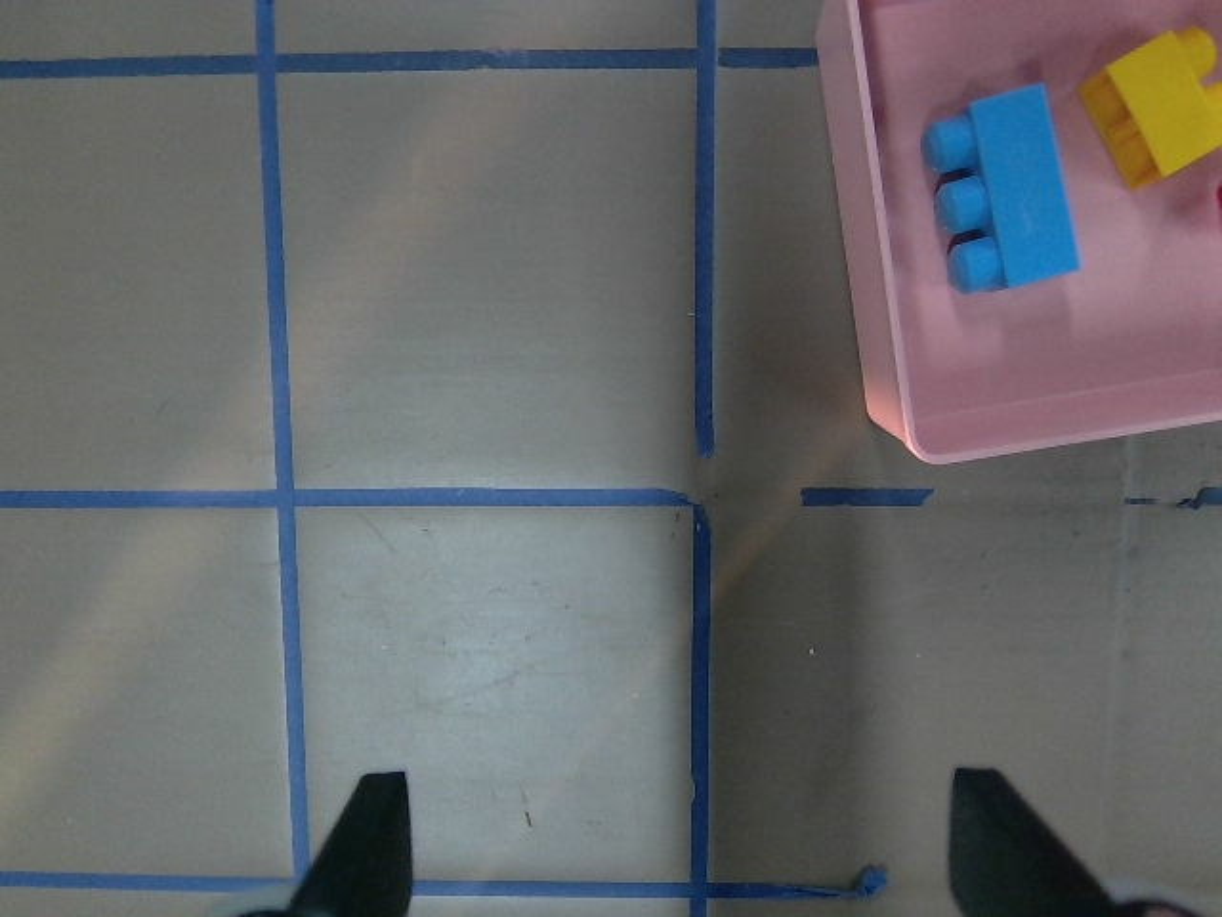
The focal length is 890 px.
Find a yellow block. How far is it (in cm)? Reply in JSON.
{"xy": [1152, 109], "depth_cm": 44.0}
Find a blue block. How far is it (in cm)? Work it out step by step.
Pixel: (1003, 191)
Edge pixels: (979, 101), (1020, 285)
Size in pixels = sqrt((1020 - 979)**2 + (285 - 101)**2) = 189 px
Actual size ~ 9.4 cm
Depth = focal length * actual size / size in pixels = 890 * 9.4 / 189 = 44.3 cm
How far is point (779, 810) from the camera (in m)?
0.53
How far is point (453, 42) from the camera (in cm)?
47.9
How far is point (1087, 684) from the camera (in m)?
0.51
